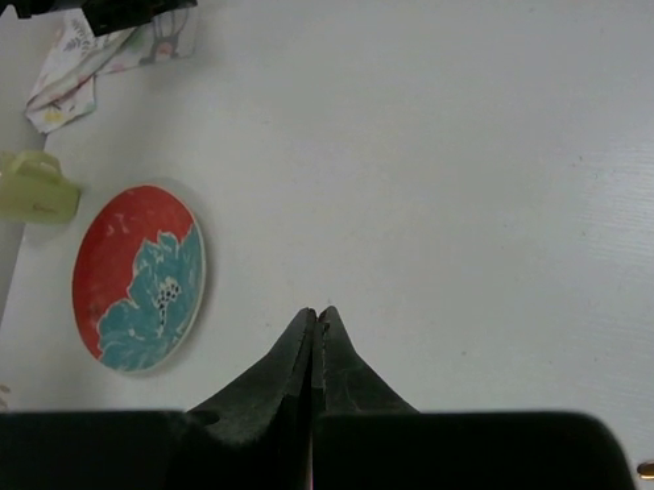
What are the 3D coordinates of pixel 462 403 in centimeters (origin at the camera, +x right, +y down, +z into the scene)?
(10.8, 12.6, 41.0)

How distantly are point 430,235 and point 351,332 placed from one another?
112 millimetres

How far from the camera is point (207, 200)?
22.66 inches

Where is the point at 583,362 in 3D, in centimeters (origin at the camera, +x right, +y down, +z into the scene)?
(18.6, 8.6, 37.1)

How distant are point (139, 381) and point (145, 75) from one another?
1.242 feet

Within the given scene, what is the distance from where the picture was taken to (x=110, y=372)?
0.617 meters

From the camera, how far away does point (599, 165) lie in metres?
0.384

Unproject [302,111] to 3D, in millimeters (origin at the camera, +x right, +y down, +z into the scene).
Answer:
(-24, -135, 528)

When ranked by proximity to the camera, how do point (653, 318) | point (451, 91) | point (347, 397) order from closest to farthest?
point (347, 397) < point (653, 318) < point (451, 91)

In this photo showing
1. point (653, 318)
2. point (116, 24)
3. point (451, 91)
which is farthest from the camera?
point (116, 24)

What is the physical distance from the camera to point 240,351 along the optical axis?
0.527 m

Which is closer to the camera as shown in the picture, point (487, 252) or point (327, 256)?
point (487, 252)

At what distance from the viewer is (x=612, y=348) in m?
0.363

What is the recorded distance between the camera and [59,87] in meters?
0.749

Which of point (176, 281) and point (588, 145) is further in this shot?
point (176, 281)

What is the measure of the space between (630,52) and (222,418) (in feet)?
1.418

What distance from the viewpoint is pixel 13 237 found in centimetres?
77.2

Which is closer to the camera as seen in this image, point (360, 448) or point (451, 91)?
point (360, 448)

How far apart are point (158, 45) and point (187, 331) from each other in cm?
37.2

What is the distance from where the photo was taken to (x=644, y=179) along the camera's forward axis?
36.8 cm

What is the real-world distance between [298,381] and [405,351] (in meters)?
0.362

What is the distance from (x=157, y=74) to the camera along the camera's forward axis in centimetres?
65.5

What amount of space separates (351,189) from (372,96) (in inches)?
3.54
